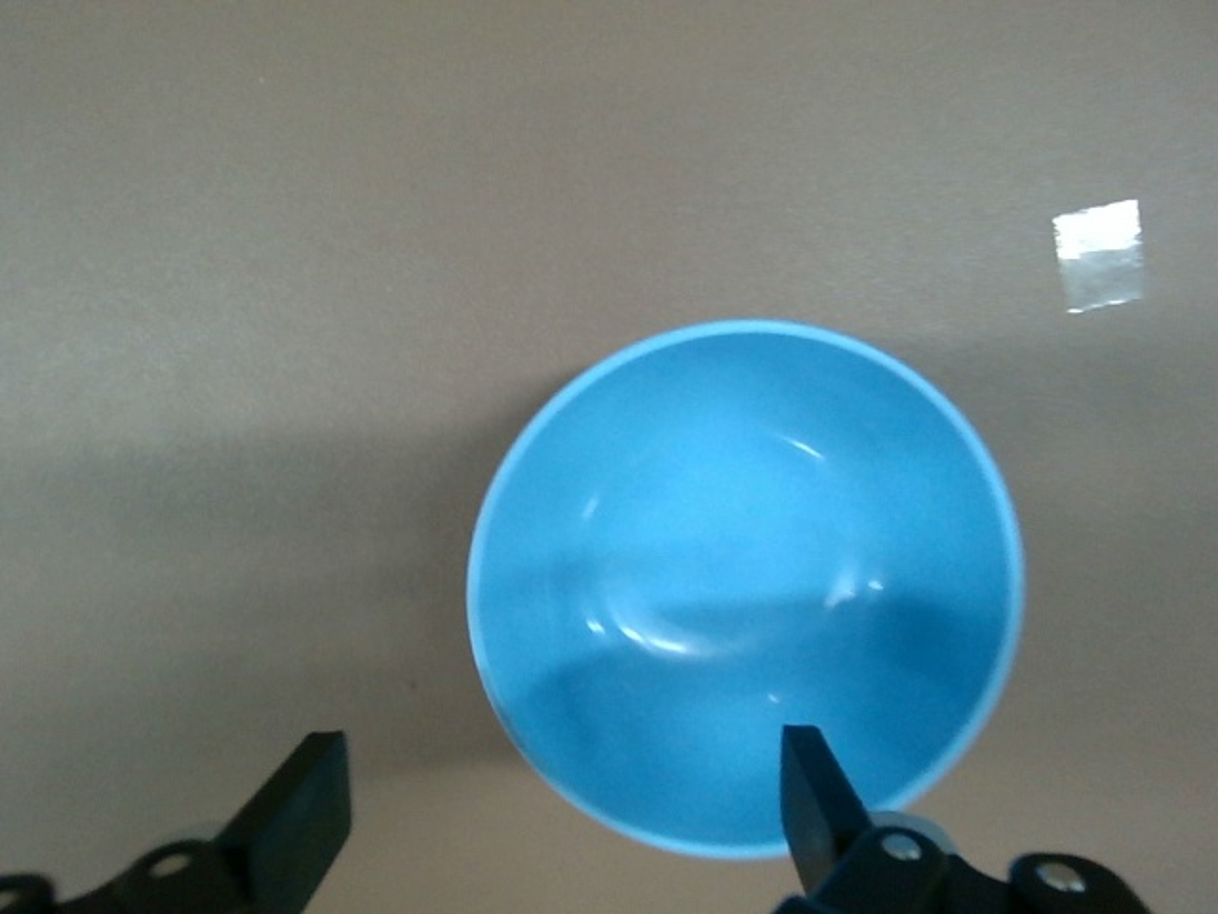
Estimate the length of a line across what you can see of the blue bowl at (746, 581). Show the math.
Real span ≈ 13.9 cm
Opposite edges: (486, 689), (1002, 481)
Span in the image = √((1002 - 486)² + (689 - 481)²) = 556 px
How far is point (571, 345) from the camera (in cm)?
22.8
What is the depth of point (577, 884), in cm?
25.1
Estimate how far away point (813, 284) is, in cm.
22.5
